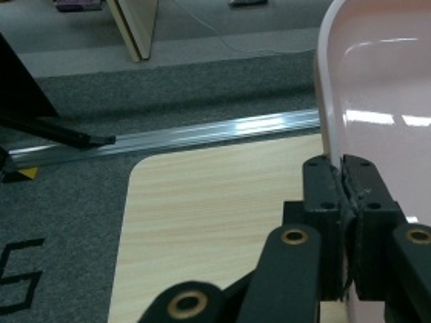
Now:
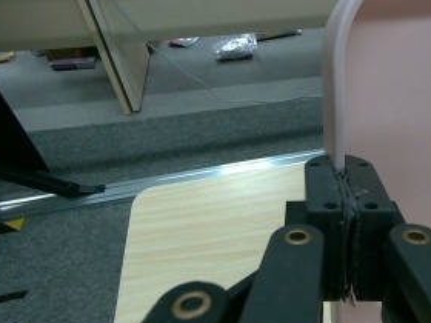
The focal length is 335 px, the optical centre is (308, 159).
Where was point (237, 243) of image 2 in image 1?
[245, 226]
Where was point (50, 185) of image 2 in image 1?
[60, 135]
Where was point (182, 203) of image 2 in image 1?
[185, 176]
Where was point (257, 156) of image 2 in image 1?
[271, 111]
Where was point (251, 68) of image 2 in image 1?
[266, 14]
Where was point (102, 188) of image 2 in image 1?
[112, 140]
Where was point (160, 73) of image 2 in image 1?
[170, 17]
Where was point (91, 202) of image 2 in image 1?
[102, 153]
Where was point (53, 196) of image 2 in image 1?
[64, 146]
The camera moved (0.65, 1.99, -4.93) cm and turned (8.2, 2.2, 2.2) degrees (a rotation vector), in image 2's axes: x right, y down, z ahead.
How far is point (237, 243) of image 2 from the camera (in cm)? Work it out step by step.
Same point in image 1: (245, 226)
Lens distortion: small
With the camera's turn undone = (245, 226) rotated by (-8.2, -2.2, -2.2) degrees = (232, 281)
Disparity in y = 281 - 243 = 38 px
Pixels from centre = 281 - 159 = 122 px
Depth = (focal length * move down - pixels from centre * move ahead) / disparity = (335 * 1.99 - 122 * (-4.93)) / 38 = (666.65 - (-601.46)) / 38 = 1268.11 / 38 = 33.4 cm
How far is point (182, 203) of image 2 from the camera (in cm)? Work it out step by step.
Same point in image 1: (185, 176)
Lens distortion: small
With the camera's turn undone = (185, 176) rotated by (-8.2, -2.2, -2.2) degrees = (169, 231)
Disparity in y = 231 - 203 = 28 px
Pixels from centre = 231 - 159 = 72 px
Depth = (focal length * move down - pixels from centre * move ahead) / disparity = (335 * 1.99 - 72 * (-4.93)) / 28 = (666.65 - (-354.96)) / 28 = 1021.61 / 28 = 36.5 cm
